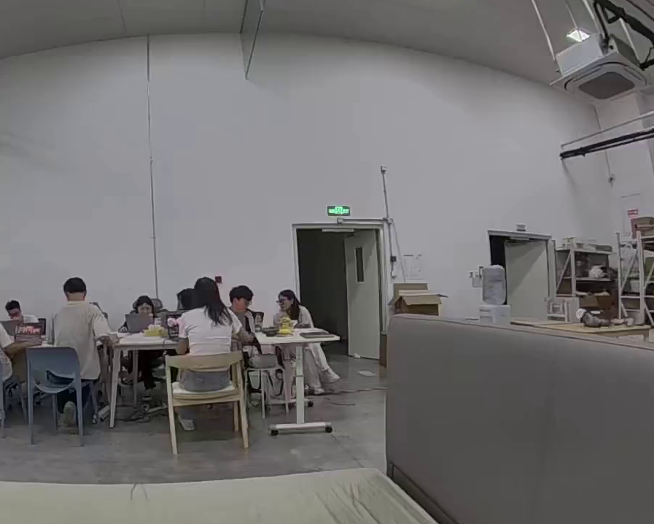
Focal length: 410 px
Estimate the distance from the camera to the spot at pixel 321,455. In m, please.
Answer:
Roughly 2.63 m from the viewpoint.
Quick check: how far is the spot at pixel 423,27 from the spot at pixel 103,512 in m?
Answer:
I get 7.92 m.
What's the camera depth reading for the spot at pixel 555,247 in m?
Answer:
8.19 m, roughly.
